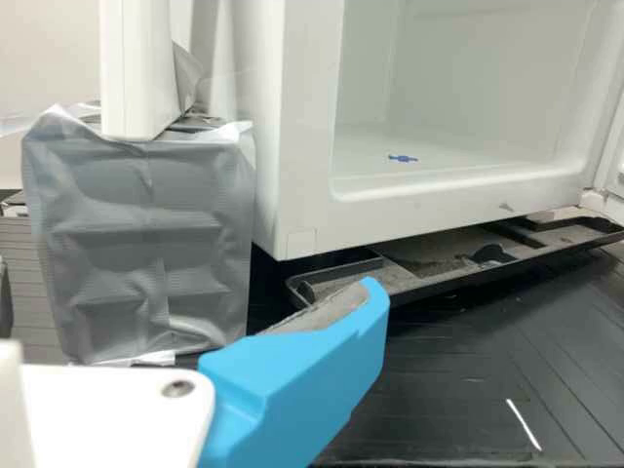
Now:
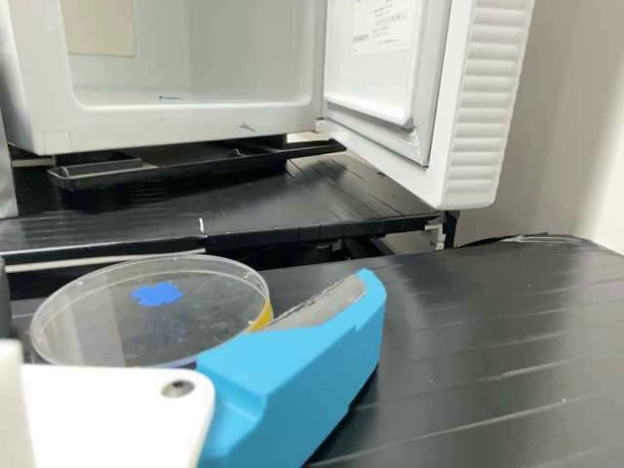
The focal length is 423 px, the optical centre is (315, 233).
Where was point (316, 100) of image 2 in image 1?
[590, 168]
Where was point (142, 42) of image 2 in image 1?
[344, 73]
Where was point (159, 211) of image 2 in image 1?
[427, 358]
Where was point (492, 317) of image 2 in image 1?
out of view
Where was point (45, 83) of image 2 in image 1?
[303, 169]
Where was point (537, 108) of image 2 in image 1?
out of view
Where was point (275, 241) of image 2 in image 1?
out of view
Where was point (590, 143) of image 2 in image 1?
out of view
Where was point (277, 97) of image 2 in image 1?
[523, 155]
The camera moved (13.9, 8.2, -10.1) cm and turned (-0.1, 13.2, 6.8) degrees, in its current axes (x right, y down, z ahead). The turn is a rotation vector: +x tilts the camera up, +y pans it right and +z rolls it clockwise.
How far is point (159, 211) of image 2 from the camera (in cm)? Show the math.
Match in image 1: (427, 358)
Lens distortion: small
With the camera's turn undone = (427, 358) rotated by (0.1, -13.2, -6.8) degrees = (341, 345)
Parallax in x = 341 - 159 = 182 px
Pixels from centre = 341 - 315 = 26 px
Depth = (focal length × move right - pixels from centre × move ahead) / parallax = (423 × 13.9 - 26 × (-10.1)) / 182 = (5879.7 - (-262.6)) / 182 = 6142.3 / 182 = 33.7 cm
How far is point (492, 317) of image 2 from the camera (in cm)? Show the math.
Match in image 1: out of view, so can't triangulate
Depth ≈ 19.7 cm
